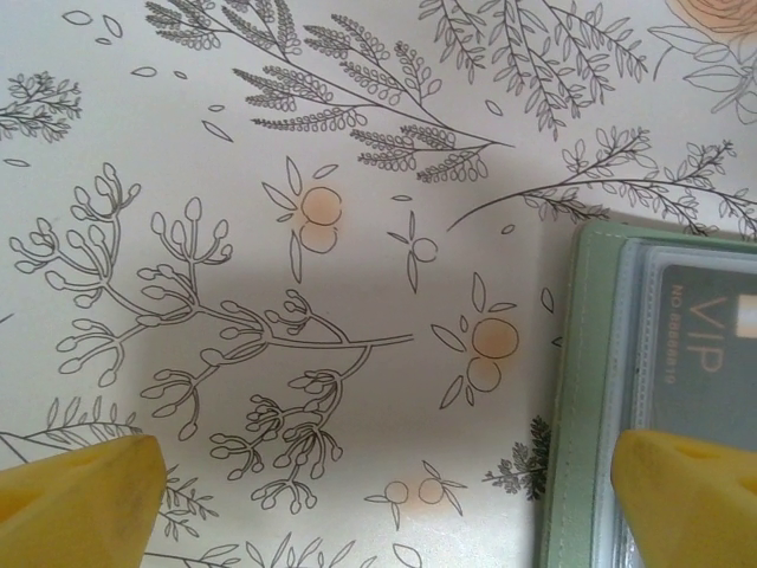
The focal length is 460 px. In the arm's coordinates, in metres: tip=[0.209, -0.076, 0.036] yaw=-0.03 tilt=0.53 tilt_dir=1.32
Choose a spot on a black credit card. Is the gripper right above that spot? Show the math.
Black credit card: pixel (703, 383)
Going straight down, the gripper lands at: (377, 423)
Error right in the image ≈ 0.082 m
Error up in the image ≈ 0.010 m
Image right, in the arm's axes = (cos(yaw), sin(yaw)) = (cos(-0.03), sin(-0.03)) = (1.000, -0.030)
Image up, in the arm's axes = (-sin(yaw), cos(yaw)) = (0.030, 1.000)
Move = error right × image right + error up × image up = 0.082 × (1.000, -0.030) + 0.010 × (0.030, 1.000) = (0.082, 0.008) m
Target = tip + move = (0.209, -0.076) + (0.082, 0.008) = (0.291, -0.068) m
Distance to move = √(0.082² + 0.008²) = 0.082 m
Lined up (within 0.02 m)? 0.082 ≥ 0.02, so no
